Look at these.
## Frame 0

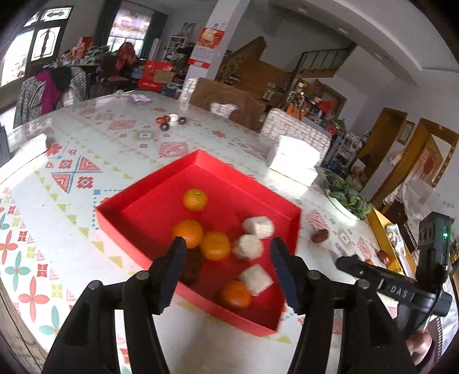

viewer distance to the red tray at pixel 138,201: 22.6 cm
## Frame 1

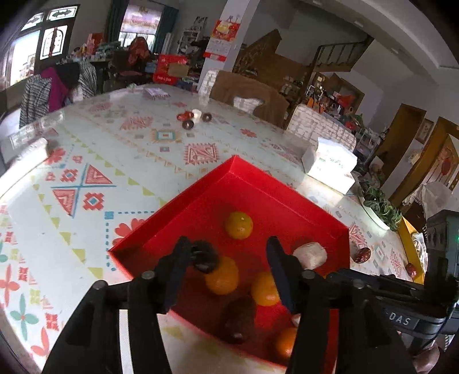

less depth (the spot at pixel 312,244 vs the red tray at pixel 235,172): the spot at pixel 312,244
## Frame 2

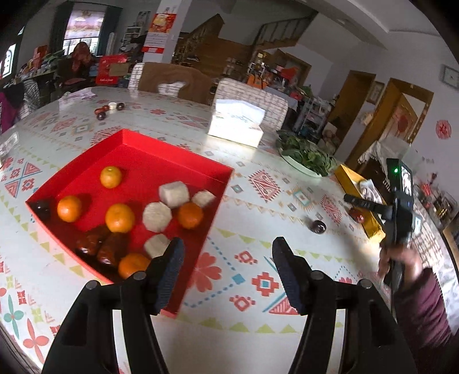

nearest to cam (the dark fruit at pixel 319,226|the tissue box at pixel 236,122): the dark fruit
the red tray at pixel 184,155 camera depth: 28.8 cm
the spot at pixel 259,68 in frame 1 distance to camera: 305.0 cm
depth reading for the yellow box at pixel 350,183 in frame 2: 45.9 cm
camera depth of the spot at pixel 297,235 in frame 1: 23.9 cm
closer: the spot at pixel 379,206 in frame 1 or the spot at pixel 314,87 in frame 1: the spot at pixel 379,206 in frame 1
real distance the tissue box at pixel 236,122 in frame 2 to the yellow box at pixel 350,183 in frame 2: 39.2 cm
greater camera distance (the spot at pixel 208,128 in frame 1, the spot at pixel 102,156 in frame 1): the spot at pixel 208,128 in frame 1
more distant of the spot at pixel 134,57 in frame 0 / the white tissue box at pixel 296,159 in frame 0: the spot at pixel 134,57 in frame 0
